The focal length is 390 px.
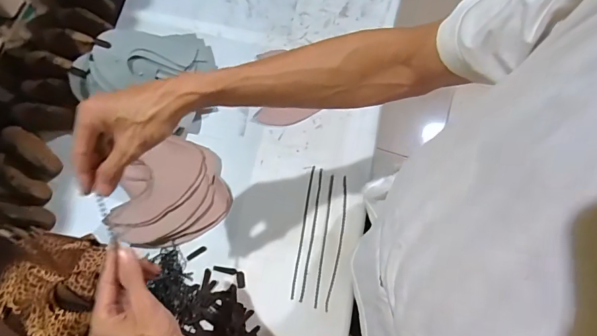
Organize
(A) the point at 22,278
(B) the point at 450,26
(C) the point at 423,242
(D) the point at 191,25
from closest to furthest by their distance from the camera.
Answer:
1. (B) the point at 450,26
2. (C) the point at 423,242
3. (A) the point at 22,278
4. (D) the point at 191,25

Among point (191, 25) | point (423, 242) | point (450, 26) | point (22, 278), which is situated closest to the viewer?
point (450, 26)

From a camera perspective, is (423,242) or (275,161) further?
(275,161)

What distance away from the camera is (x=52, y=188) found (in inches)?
27.99

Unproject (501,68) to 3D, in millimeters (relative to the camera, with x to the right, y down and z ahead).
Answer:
(158, -77, 303)

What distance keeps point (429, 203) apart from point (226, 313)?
1.386 ft

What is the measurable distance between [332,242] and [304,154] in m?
0.17

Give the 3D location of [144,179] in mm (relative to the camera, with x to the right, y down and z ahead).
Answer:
(-281, 21, 706)

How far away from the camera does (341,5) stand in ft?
2.74

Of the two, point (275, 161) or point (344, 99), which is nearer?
point (344, 99)

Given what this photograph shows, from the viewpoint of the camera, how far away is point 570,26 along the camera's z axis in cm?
24.3

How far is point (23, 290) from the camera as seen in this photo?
59.7cm

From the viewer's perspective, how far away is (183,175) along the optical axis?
71.0cm

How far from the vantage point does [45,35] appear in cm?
79.6

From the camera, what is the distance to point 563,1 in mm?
245

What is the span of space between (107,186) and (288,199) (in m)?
0.37

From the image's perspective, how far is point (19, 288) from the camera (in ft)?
1.96

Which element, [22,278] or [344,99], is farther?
[22,278]

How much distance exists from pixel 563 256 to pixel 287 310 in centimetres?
51.3

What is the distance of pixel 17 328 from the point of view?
0.58 metres

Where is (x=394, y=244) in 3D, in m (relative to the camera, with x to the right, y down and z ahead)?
(0.111, 0.089, 0.447)

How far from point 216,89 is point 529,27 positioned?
0.27 m

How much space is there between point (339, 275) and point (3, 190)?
2.102 feet
